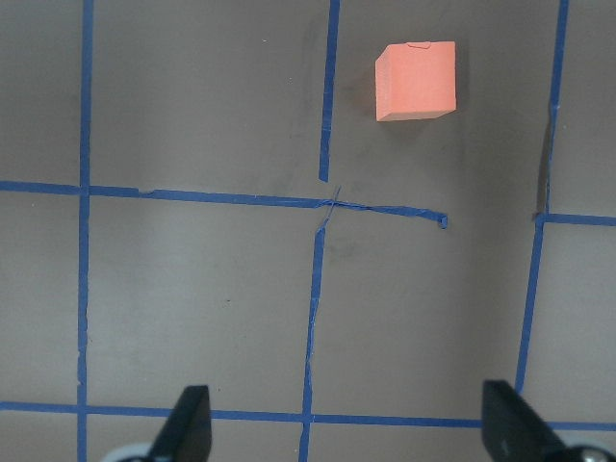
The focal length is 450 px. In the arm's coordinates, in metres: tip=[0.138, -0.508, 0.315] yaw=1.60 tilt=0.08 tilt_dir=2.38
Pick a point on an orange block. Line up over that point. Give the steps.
Orange block: at (416, 71)
Spot straight below the gripper: (308, 272)
Gap right in the image: about 0.099 m
Gap up in the image: about 0.187 m
Image right, in the arm's axes = (cos(yaw), sin(yaw)) = (cos(1.60), sin(1.60)) = (-0.029, 1.000)
Image up, in the arm's axes = (-sin(yaw), cos(yaw)) = (-1.000, -0.029)
Move = gap right * image right + gap up * image up = 0.099 * (-0.029, 1.000) + 0.187 * (-1.000, -0.029) = (-0.190, 0.094) m
Goal = tip + move = (0.138, -0.508) + (-0.190, 0.094) = (-0.052, -0.414) m
Distance to move = sqrt((-0.190)^2 + 0.094^2) = 0.212 m
Lined up before the move (within 0.02 m)? 0.212 >= 0.02, so no
